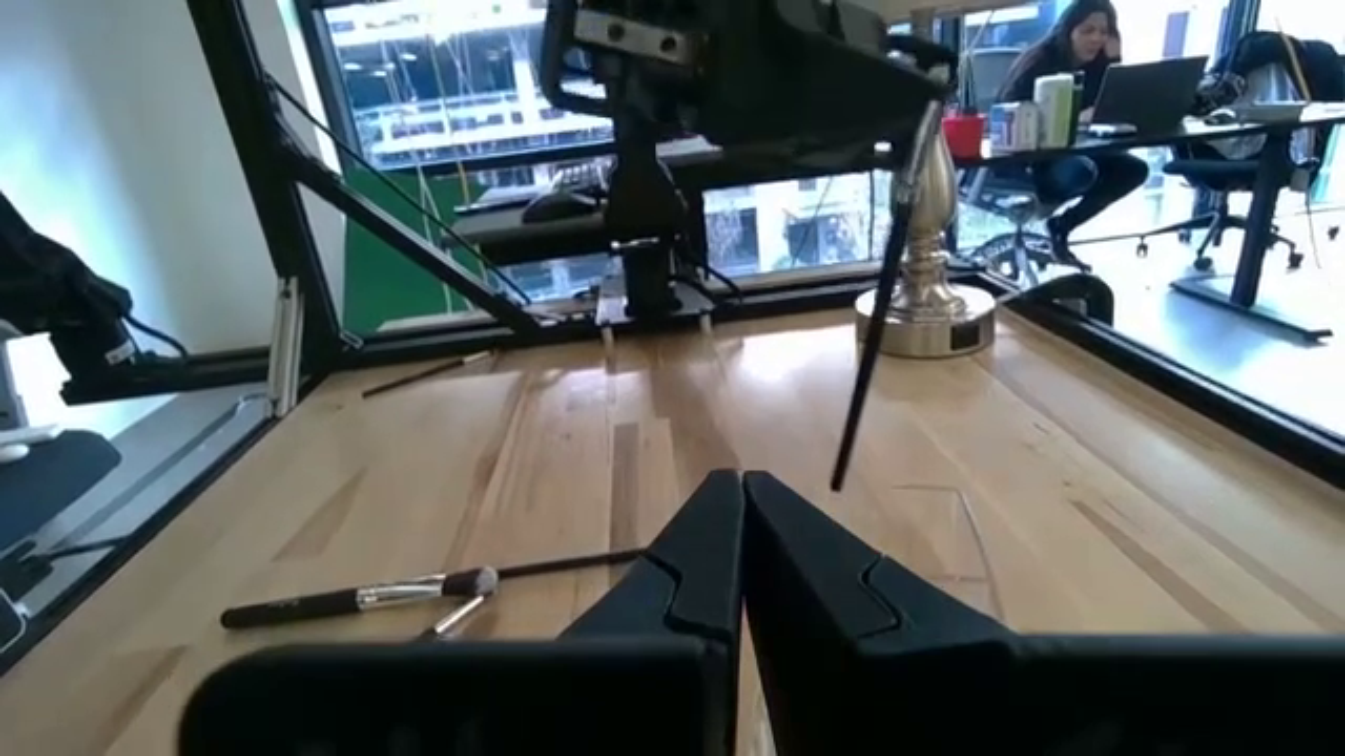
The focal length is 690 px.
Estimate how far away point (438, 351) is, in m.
0.751
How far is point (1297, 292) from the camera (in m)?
3.057
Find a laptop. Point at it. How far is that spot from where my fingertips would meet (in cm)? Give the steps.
Where the fingertips would meet: pixel (751, 496), depth ≈ 10.9 cm
Laptop: pixel (1146, 97), depth ≈ 254.0 cm
Ahead = object depth − fingertip depth = 254.0 − 10.9 = 243.1 cm
Right of the fingertips ≈ 172.0 cm
Down from the fingertips ≈ -108.1 cm
Distance = √(ahead² + right² + down²) = √(243.1² + 172.0² + (-108.1)²) = 316.8 cm
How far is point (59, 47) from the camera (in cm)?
263.1
